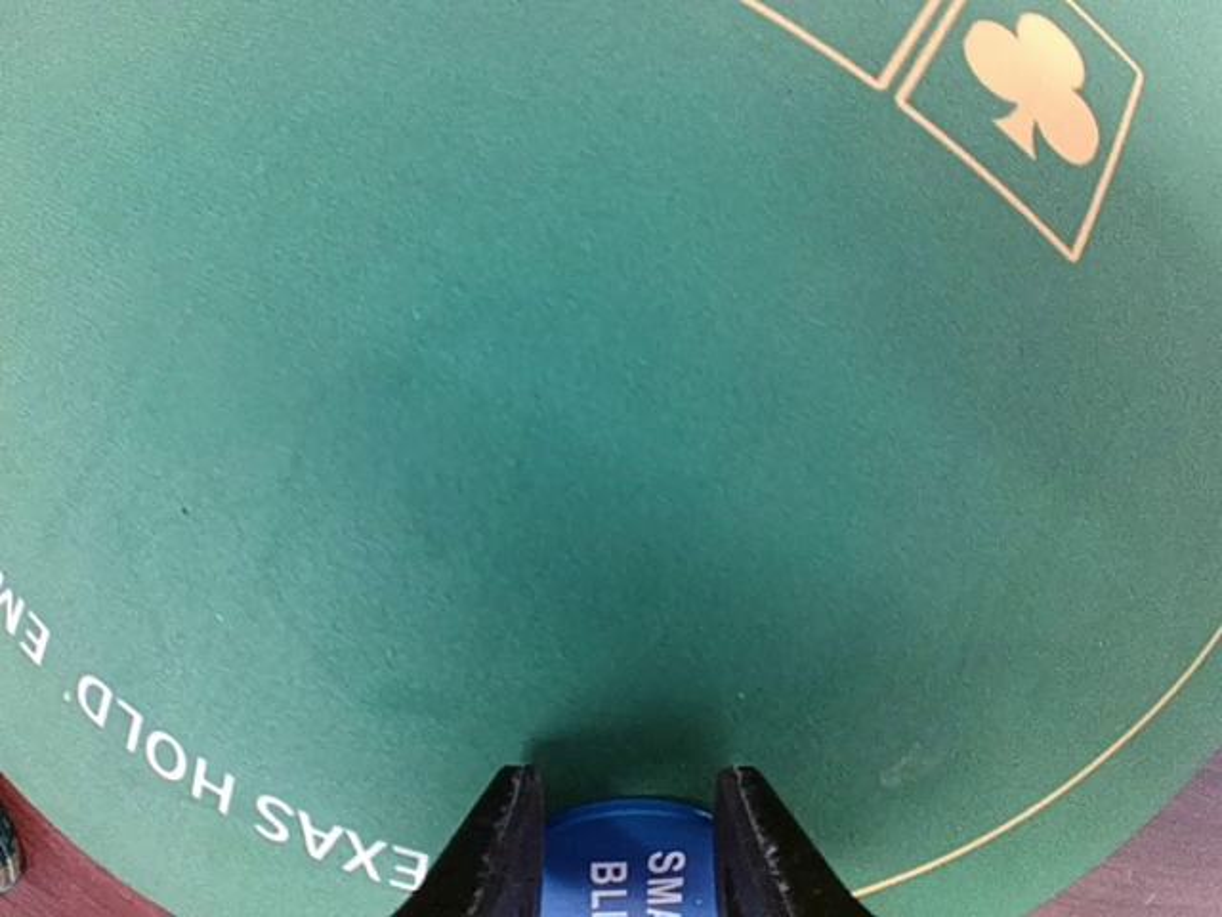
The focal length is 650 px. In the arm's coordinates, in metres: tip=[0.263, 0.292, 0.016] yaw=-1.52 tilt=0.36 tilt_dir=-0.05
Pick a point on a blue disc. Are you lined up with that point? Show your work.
Blue disc: pixel (625, 858)
Spot straight below the gripper: (630, 797)
Offset right in the image ≈ -0.001 m
Offset up in the image ≈ -0.010 m
Image right, in the arm's axes = (cos(yaw), sin(yaw)) = (cos(-1.52), sin(-1.52)) = (0.051, -0.999)
Image up, in the arm's axes = (-sin(yaw), cos(yaw)) = (0.999, 0.051)
Move = offset right * image right + offset up * image up = -0.001 * (0.051, -0.999) + (-0.010) * (0.999, 0.051) = (-0.010, 0.000) m
New position = tip + move = (0.263, 0.292) + (-0.010, 0.000) = (0.253, 0.292) m
Distance to move = sqrt((-0.010)^2 + 0.000^2) = 0.010 m
Lined up (within 0.02 m)? 0.010 < 0.02, so yes
